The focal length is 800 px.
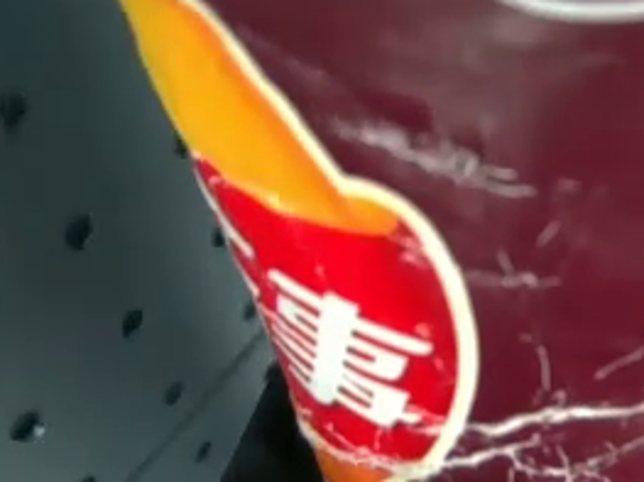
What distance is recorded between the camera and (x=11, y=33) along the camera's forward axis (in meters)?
0.107

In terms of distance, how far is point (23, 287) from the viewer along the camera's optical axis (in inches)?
4.92

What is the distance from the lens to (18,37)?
0.355ft

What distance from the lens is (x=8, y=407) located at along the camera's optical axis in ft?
0.434

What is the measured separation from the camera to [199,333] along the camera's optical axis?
0.166 meters

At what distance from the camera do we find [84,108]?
4.76 inches

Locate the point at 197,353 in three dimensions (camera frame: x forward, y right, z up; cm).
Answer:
(16.8, -2.5, -2.3)

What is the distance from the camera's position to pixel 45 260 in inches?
4.97

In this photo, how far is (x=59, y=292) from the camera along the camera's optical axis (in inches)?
5.16

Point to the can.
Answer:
[632,258]

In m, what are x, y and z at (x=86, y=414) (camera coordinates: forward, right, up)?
(0.148, -0.041, -0.031)
